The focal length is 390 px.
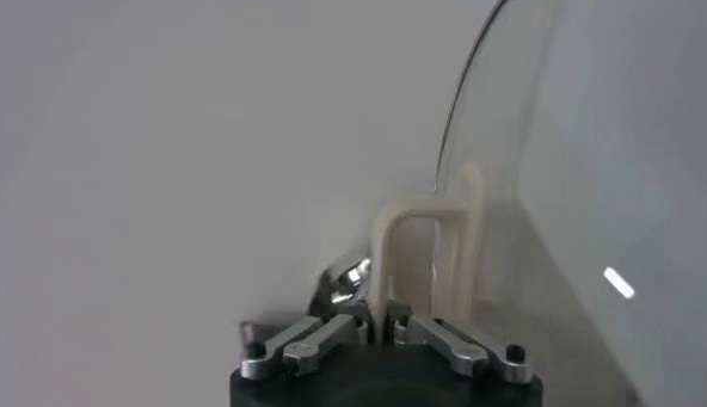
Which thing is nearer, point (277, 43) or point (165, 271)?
point (277, 43)

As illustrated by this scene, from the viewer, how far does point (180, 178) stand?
0.600 m

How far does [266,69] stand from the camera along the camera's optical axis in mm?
515

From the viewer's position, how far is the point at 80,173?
0.592 m

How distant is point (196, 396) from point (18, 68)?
667 mm

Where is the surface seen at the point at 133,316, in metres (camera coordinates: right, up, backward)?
(-0.416, -0.214, -0.740)

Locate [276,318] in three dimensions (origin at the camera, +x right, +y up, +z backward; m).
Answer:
(-0.145, -0.215, -0.735)

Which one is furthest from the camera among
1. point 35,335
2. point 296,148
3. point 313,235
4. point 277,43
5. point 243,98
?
point 35,335

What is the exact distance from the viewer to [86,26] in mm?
490

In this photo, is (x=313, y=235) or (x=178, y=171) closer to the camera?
(x=178, y=171)

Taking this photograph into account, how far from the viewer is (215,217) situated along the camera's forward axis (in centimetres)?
63.9

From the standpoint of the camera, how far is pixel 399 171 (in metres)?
0.589

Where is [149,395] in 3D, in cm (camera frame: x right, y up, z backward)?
(-43.7, -41.2, -83.4)

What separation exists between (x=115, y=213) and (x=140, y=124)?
0.167 meters

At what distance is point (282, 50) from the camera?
50.2 cm

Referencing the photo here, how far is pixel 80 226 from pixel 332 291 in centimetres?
42.2

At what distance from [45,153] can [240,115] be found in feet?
0.975

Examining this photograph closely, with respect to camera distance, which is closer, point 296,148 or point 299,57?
point 299,57

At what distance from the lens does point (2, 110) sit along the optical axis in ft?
1.783

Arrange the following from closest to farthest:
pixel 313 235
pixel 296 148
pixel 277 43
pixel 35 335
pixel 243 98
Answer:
pixel 277 43, pixel 243 98, pixel 296 148, pixel 313 235, pixel 35 335

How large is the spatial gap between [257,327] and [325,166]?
35.0 cm

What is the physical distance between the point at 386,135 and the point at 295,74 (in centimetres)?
14.8

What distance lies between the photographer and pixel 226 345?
0.768 metres
